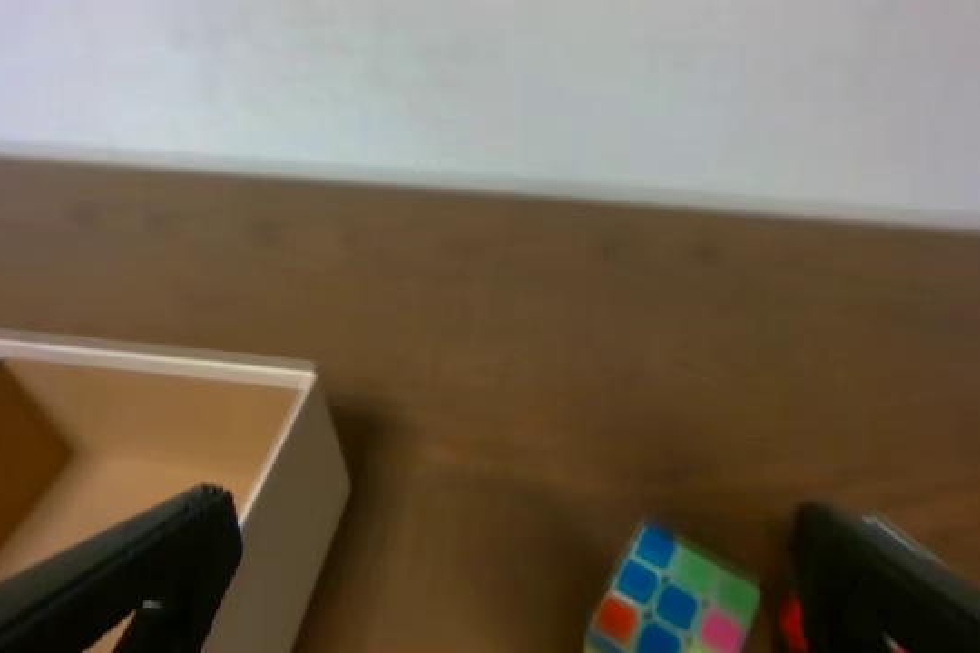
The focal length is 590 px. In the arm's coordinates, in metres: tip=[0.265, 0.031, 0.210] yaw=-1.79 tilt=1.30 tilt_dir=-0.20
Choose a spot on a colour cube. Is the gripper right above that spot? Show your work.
Colour cube: at (677, 608)
Spot straight below the gripper: below the picture
Offset right in the picture ≈ 0.062 m
Offset up in the picture ≈ 0.061 m
Picture right, in the arm's axes = (cos(yaw), sin(yaw)) = (cos(-1.79), sin(-1.79)) = (-0.217, -0.976)
Picture up, in the arm's axes = (-sin(yaw), cos(yaw)) = (0.976, -0.217)
Move = offset right * picture right + offset up * picture up = 0.062 * (-0.217, -0.976) + 0.061 * (0.976, -0.217) = (0.046, -0.074) m
Goal = tip + move = (0.265, 0.031) + (0.046, -0.074) = (0.311, -0.043) m
Length of the move = sqrt(0.046^2 + (-0.074)^2) = 0.087 m
Lined up (within 0.02 m)? 0.087 >= 0.02, so no
